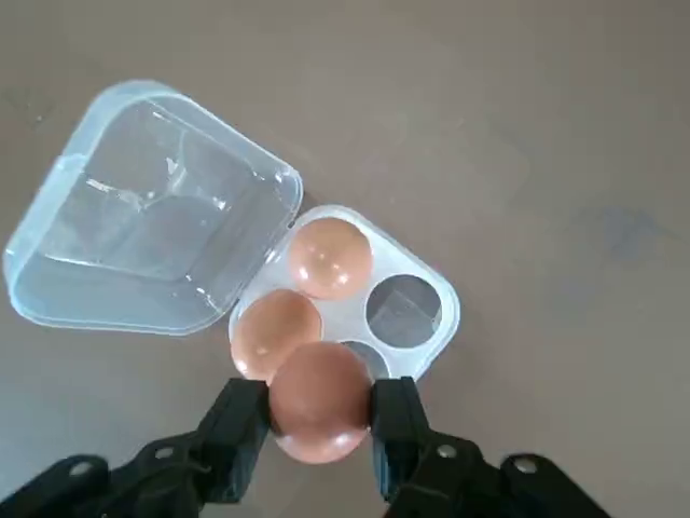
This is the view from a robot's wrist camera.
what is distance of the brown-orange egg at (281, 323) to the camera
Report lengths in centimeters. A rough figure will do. 21cm
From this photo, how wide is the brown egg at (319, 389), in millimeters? 31mm
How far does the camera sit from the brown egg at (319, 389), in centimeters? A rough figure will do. 13cm
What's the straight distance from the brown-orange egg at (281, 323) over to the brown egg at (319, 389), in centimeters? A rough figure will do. 9cm
